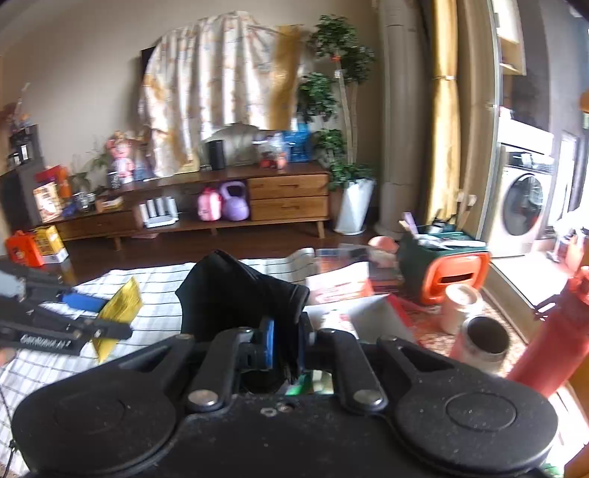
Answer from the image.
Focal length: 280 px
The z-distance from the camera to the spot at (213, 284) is 0.18 metres.
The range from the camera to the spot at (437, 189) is 1.42 metres.
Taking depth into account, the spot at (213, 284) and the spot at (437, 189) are 1.55 metres apart.
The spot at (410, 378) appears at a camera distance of 0.06 metres.
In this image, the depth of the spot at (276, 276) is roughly 0.67 metres.
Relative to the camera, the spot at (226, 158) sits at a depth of 1.90 metres.
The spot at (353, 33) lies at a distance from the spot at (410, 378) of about 1.72 metres.
